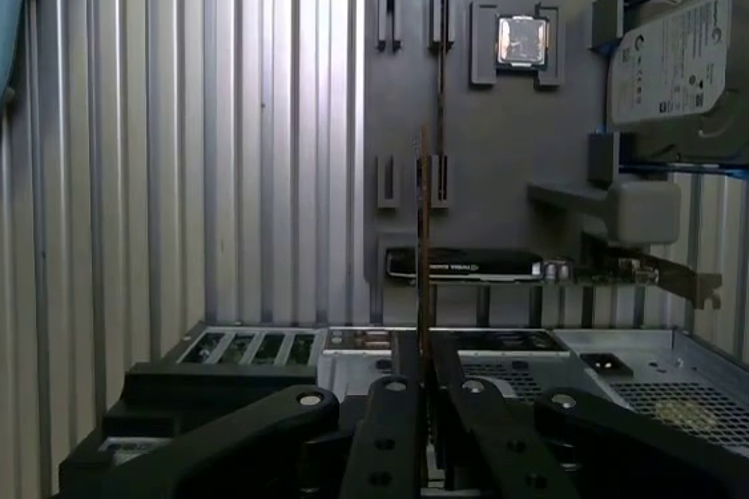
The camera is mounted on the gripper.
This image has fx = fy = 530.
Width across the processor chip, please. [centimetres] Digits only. 3.3
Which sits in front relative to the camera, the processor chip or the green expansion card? green expansion card
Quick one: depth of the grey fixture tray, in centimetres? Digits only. 37.0
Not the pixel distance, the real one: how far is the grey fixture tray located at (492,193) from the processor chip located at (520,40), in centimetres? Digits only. 10.6
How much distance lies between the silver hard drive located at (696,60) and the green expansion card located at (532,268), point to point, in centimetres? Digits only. 14.1
